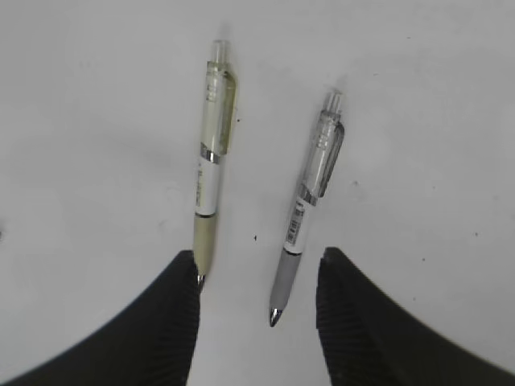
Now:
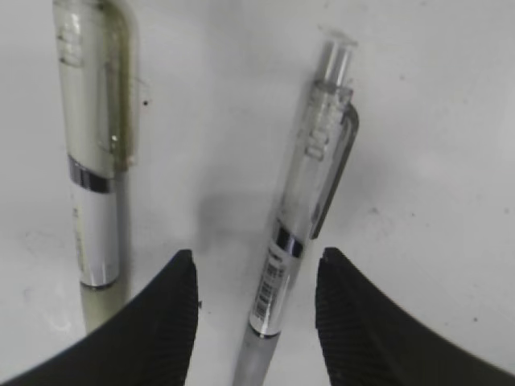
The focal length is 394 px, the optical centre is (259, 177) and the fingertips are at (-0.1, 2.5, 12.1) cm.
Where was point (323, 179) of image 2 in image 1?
[325, 160]
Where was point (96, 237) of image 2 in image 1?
[208, 186]
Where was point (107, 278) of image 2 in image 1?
[210, 211]
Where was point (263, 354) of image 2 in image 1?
[292, 266]
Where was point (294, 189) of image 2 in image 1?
[311, 166]
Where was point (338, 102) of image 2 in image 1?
[332, 120]
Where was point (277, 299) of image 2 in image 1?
[300, 229]
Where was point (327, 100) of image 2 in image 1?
[327, 119]
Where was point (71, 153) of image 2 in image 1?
[203, 142]
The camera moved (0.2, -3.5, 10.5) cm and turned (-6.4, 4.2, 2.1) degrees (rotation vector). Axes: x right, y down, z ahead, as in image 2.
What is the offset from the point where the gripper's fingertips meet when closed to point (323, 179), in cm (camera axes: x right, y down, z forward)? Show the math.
Match in image 1: (325, 160)
Lens distortion: small
Corrected for the turn = (325, 160) rotated by (6.4, -4.2, -2.1) degrees = (295, 114)
Shift in y = 114 - 179 = -65 px
Pixels from centre = 114 - 177 = -63 px
Depth = (focal length · move down - pixels from centre · move ahead) / shift = (394 · (-3.5) - (-63) · 10.5) / (-65) = (-1379 - (-661.5)) / (-65) = -717.5 / (-65) = 11.0 cm
Right of the camera = (x - centre x) · depth / focal length = (323 - 259) · 11.0 / 394 = 1.8 cm
Down from the camera = (y - centre y) · depth / focal length = (179 - 177) · 11.0 / 394 = 0.1 cm
Offset = (right, down, depth) - fingertips = (1.8, 0.1, 11.0) - (-0.1, 2.5, 12.1) = (1.9, -2.4, -1.1) cm
Would closing now pinch that exact spot? no
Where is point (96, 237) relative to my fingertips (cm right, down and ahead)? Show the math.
Match in image 1: (208, 186)
Lens distortion: small
Corrected for the turn = (208, 186) rotated by (6.4, -4.2, -2.1) degrees = (178, 144)
Shift in y = 144 - 237 = -93 px
Pixels from centre = 144 - 177 = -33 px
Depth = (focal length · move down - pixels from centre · move ahead) / shift = (394 · (-3.5) - (-33) · 10.5) / (-93) = (-1379 - (-346.5)) / (-93) = -1032.5 / (-93) = 11.1 cm
Right of the camera = (x - centre x) · depth / focal length = (96 - 259) · 11.1 / 394 = -4.6 cm
Down from the camera = (y - centre y) · depth / focal length = (237 - 177) · 11.1 / 394 = 1.7 cm
Offset = (right, down, depth) - fingertips = (-4.6, 1.7, 11.1) - (-0.1, 2.5, 12.1) = (-4.5, -0.8, -1.0) cm
Would closing now pinch that exact spot? maybe
